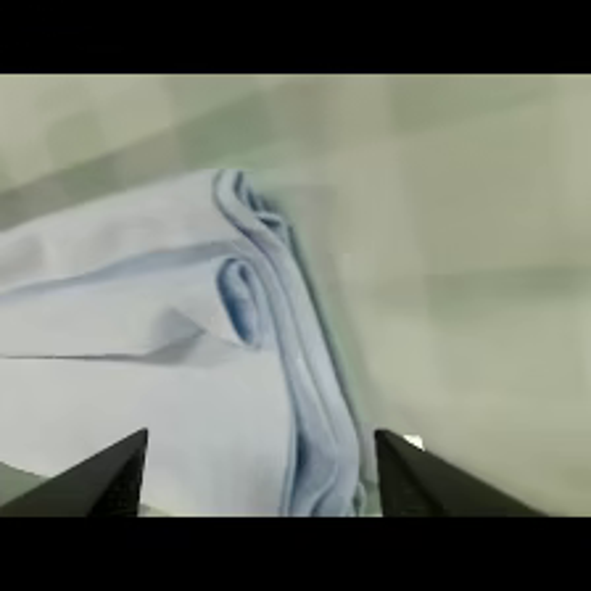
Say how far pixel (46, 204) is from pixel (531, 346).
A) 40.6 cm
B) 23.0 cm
B)
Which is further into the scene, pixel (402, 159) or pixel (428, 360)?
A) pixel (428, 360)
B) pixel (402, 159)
A)
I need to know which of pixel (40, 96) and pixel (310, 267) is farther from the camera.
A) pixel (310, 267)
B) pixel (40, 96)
B)
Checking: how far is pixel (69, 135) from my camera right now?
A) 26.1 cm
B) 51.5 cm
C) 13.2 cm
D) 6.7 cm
A)
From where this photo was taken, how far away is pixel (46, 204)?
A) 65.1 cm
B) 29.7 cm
B)
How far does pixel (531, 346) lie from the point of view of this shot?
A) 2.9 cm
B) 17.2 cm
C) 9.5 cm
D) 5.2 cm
B)
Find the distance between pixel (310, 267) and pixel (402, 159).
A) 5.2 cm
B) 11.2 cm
A)
